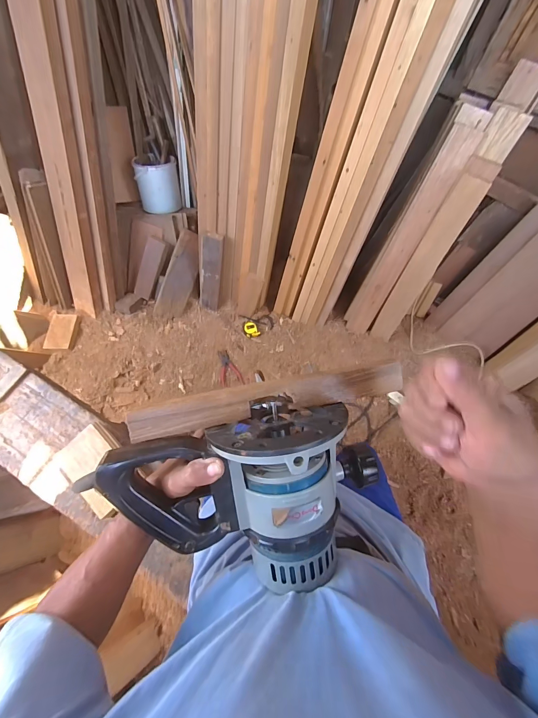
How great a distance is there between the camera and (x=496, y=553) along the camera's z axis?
29.9 cm

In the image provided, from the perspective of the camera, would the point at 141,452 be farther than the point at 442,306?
No

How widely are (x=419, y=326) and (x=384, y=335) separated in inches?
9.16

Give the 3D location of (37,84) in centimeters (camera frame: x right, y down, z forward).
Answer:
(-67.0, -79.4, 91.0)

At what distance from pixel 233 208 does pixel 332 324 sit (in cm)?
62.7

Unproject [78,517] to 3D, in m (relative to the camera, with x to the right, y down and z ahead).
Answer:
(-0.384, 0.320, 0.634)

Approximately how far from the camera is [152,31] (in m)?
1.110

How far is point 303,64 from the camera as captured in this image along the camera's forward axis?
80.6 cm

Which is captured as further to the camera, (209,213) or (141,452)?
(209,213)

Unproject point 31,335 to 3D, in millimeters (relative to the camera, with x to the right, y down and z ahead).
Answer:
(-956, -93, 1267)

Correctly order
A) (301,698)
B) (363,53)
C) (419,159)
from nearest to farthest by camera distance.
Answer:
(301,698), (363,53), (419,159)

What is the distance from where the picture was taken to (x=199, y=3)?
2.450 ft

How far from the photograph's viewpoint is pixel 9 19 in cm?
86.8

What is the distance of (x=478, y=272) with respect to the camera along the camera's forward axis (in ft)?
4.155

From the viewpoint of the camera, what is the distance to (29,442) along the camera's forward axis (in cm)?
68.1

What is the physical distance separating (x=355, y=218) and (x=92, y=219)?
923mm

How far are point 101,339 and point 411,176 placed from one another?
1.383 m

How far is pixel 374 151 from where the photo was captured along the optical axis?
87.3cm

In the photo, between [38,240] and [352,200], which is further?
[38,240]

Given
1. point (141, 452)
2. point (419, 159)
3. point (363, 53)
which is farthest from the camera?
point (419, 159)

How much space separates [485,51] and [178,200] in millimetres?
1133

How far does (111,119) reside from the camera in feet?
3.858

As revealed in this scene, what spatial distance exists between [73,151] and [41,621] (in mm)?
1220
